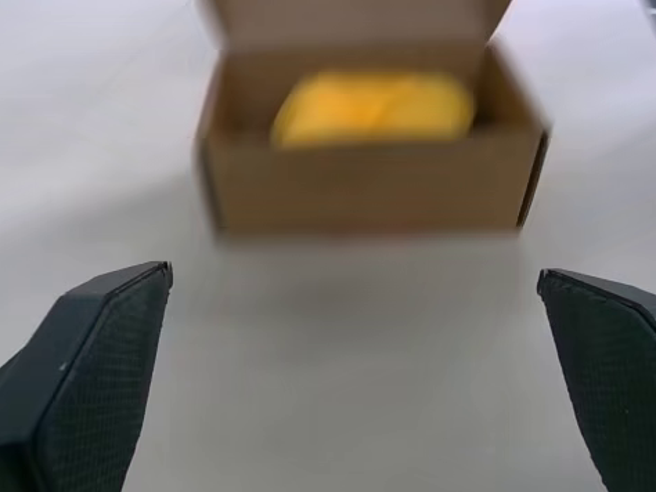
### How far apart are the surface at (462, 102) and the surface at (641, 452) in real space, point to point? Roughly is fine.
They're about 24 centimeters apart.

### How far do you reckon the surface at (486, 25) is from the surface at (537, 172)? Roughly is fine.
About 11 centimeters, straight-line.

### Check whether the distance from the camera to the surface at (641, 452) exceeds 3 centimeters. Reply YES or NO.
YES

